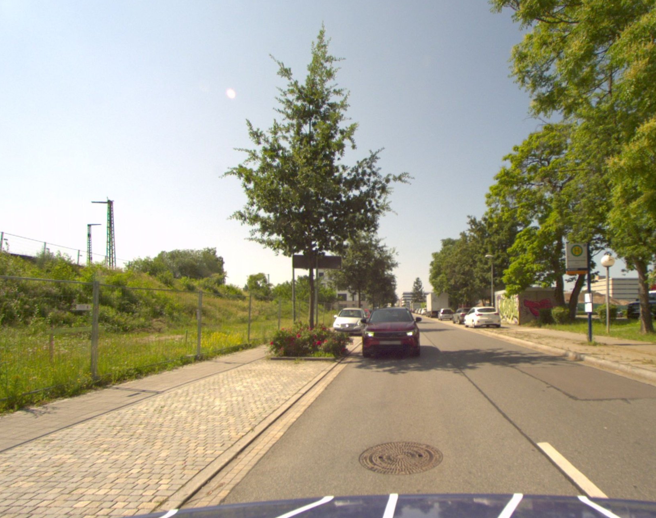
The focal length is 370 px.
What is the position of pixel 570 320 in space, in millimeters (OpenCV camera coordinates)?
(15992, 3905, 21441)

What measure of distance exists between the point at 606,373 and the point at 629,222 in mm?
6637

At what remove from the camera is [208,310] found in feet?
110

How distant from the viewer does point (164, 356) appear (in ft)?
34.5

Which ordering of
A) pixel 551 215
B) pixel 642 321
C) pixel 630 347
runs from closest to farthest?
pixel 630 347
pixel 642 321
pixel 551 215

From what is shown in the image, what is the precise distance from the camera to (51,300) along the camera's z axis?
69.0 ft

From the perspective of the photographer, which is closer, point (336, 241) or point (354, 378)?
point (354, 378)

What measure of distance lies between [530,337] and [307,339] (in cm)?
1036

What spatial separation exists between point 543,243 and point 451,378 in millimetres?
16336

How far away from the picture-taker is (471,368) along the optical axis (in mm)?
8867

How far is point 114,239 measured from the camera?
6006cm

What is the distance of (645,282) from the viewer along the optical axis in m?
12.9

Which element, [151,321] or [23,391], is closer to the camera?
[23,391]

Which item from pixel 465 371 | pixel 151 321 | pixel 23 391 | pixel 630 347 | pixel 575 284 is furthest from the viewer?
pixel 151 321

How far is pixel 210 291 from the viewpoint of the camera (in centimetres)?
5440

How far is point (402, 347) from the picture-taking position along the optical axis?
10.7 metres

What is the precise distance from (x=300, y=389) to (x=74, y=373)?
438 centimetres

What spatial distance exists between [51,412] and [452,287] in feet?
140

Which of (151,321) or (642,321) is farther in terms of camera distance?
(151,321)

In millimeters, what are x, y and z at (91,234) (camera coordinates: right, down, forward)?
(-42402, -3694, 78802)

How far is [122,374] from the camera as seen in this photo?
8.43 m

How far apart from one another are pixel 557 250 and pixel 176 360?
23352 mm

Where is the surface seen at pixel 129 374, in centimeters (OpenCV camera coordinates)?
(-409, 251, 844)
